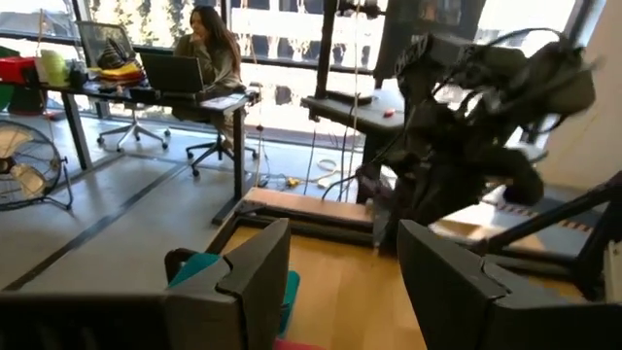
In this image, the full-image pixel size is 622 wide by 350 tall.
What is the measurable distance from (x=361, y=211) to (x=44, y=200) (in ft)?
8.212

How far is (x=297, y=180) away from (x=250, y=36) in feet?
5.400

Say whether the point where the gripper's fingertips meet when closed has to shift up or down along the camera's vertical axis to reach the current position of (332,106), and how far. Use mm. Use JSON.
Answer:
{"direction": "up", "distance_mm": 294}

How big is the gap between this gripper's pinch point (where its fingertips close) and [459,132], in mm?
306

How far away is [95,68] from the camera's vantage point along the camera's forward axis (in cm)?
224.9

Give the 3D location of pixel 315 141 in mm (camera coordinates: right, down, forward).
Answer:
(14, -405, 3476)

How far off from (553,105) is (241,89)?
86.49 inches

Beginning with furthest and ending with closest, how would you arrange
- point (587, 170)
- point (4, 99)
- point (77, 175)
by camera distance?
1. point (4, 99)
2. point (587, 170)
3. point (77, 175)

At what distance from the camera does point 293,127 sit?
3509mm

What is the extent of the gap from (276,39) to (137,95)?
1.786 m

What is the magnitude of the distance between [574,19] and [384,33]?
2892mm

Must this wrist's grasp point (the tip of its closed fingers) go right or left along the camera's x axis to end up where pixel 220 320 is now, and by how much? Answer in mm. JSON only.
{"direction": "left", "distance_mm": 25}

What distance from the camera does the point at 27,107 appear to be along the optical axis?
11.021 ft

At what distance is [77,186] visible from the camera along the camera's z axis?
2.441 m

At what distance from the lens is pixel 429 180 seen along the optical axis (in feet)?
1.247

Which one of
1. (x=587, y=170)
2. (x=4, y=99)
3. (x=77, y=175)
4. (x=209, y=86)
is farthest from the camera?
(x=4, y=99)

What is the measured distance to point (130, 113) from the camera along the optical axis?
3.568 m

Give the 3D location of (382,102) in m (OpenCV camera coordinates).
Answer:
(0.276, -0.306, 1.270)

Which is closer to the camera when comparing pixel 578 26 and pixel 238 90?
pixel 238 90

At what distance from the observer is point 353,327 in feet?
1.634

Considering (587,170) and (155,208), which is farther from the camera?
(587,170)

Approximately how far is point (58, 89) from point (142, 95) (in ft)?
1.945

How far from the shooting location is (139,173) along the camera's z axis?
2730 millimetres

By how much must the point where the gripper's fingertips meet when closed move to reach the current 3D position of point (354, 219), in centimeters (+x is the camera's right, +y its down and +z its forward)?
(8.5, 7.8, 63.7)

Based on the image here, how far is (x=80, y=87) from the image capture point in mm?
1962

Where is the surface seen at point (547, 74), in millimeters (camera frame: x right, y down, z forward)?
(233, -104, 310)
